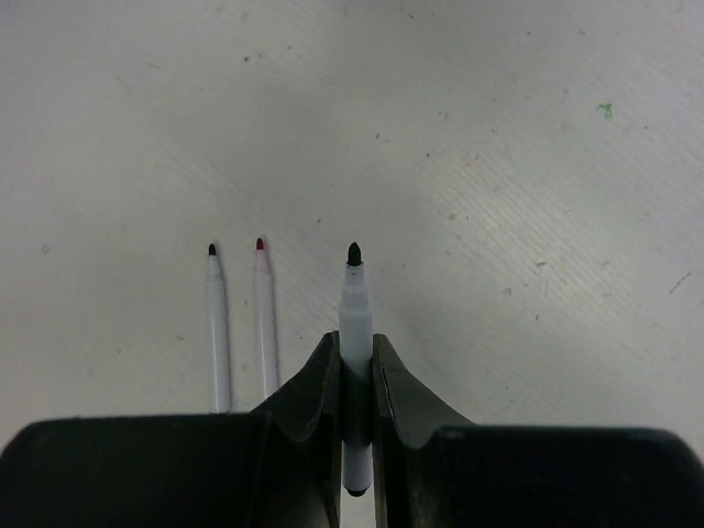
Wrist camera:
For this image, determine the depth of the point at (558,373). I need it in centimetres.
19.6 centimetres
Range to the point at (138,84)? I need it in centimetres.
20.6 centimetres
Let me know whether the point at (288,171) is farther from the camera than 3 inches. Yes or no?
yes
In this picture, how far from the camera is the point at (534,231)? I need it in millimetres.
190 millimetres
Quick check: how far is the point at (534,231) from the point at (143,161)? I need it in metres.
0.188 metres
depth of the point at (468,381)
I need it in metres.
0.202 metres
